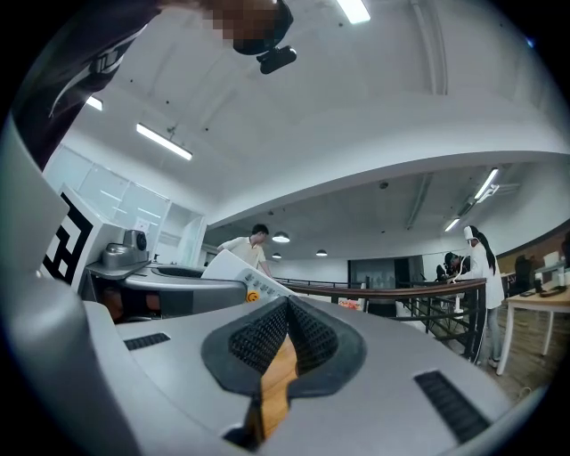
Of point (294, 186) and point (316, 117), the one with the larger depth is point (316, 117).
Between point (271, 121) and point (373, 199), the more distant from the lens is point (373, 199).
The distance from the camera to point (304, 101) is 7 feet.
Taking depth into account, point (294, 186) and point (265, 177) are 3 feet apart.
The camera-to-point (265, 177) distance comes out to 9 feet.
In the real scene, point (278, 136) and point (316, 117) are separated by 4 feet, point to point.
